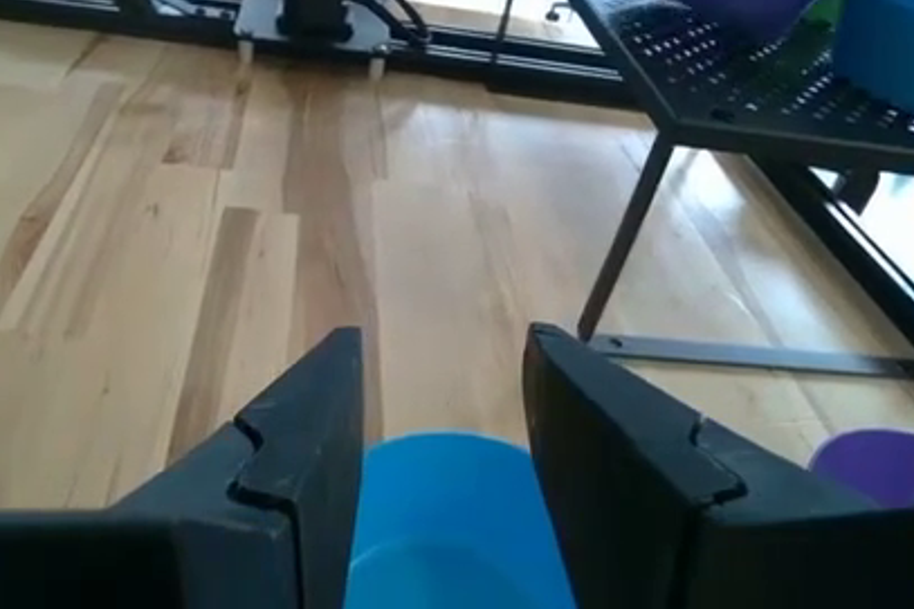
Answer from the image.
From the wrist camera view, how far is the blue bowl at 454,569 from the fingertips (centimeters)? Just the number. 18.6
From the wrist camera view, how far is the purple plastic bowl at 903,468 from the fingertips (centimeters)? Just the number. 29.3
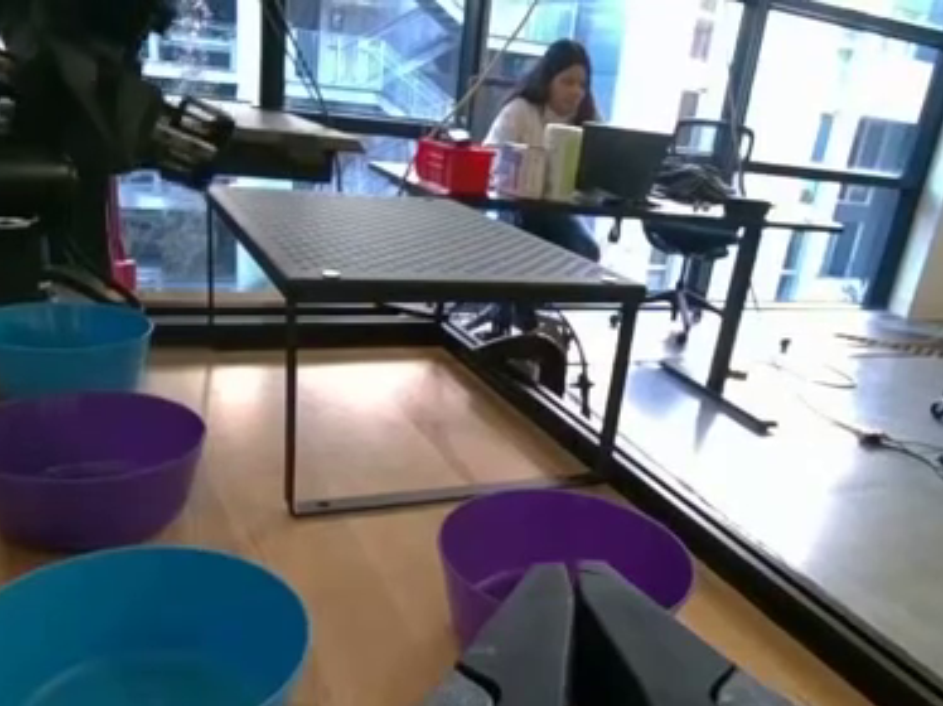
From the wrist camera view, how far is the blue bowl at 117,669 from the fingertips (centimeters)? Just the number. 27.6
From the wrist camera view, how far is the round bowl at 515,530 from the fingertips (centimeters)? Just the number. 31.5
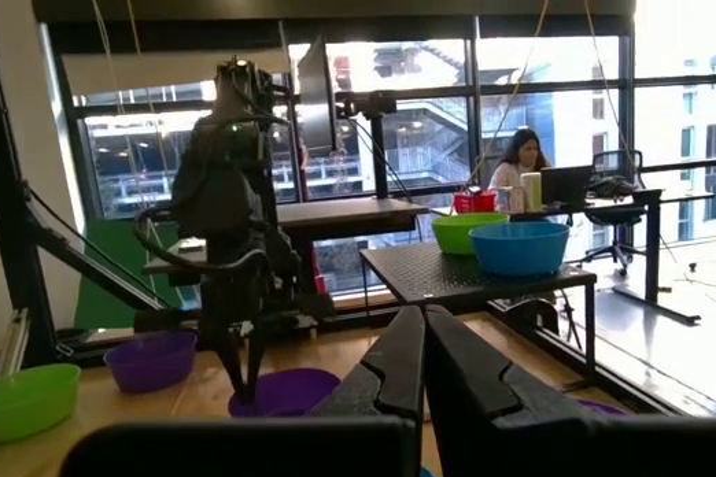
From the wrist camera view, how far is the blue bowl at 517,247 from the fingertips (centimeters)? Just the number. 40.8
